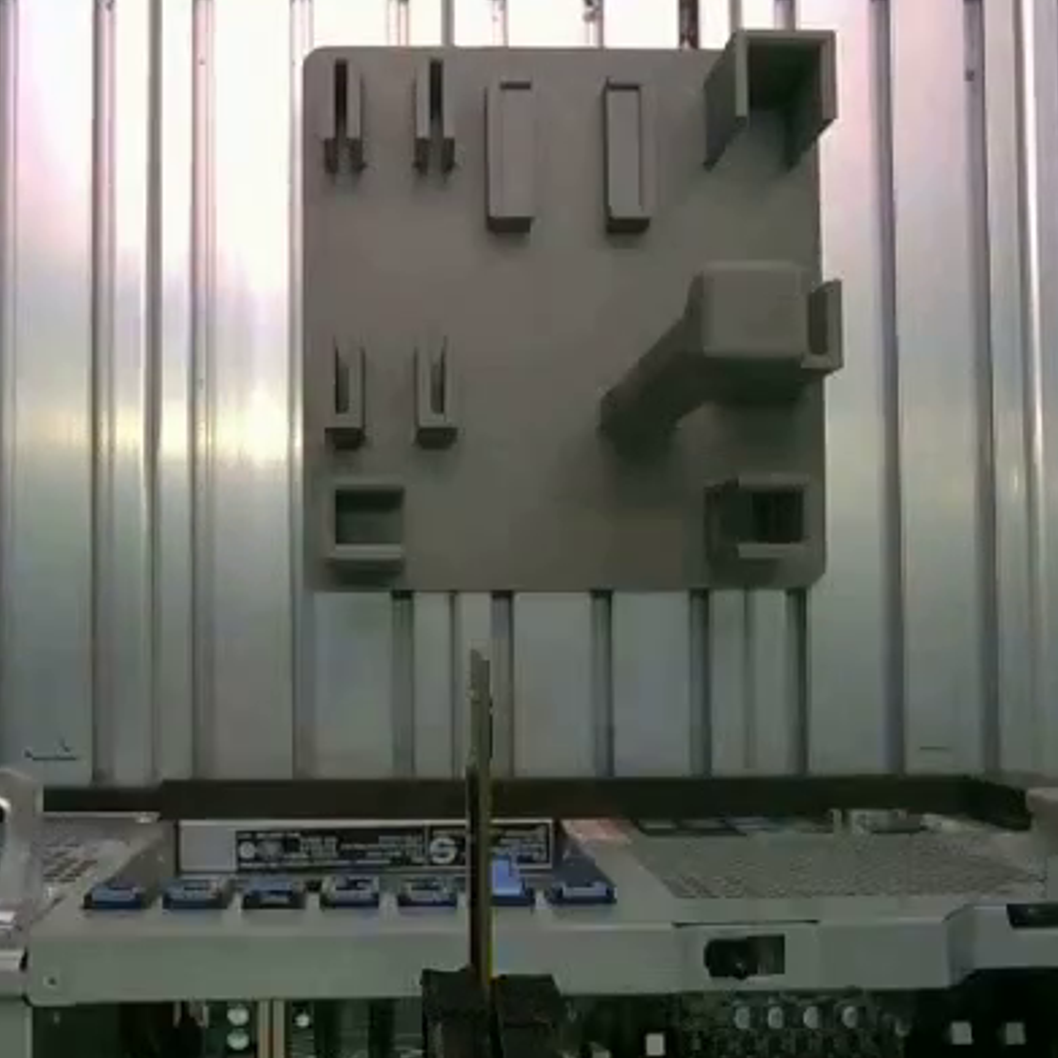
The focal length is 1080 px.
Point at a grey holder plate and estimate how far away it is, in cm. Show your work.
Location: (545, 228)
Edge pixels: (572, 52), (572, 588)
Span in pixels = 588 − 52 = 536 px
Actual span ≈ 21.6 cm
Depth = focal length × actual span / span in pixels = 1080 × 21.6 / 536 = 43.5 cm
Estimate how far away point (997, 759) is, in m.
0.43
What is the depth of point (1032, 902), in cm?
27.8
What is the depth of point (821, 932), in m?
0.26
